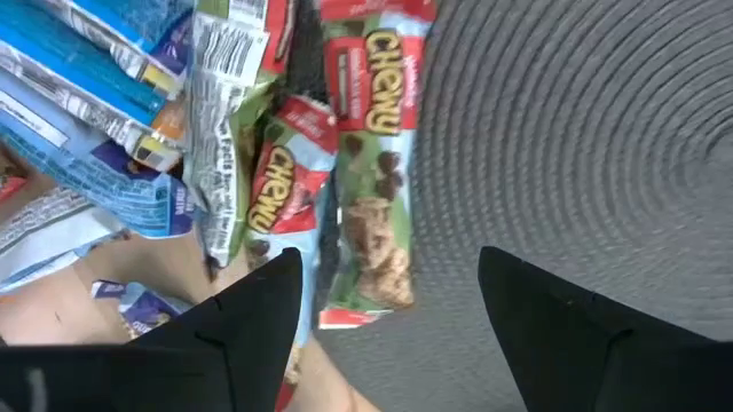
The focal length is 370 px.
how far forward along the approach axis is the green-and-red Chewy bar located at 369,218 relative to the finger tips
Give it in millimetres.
29 millimetres
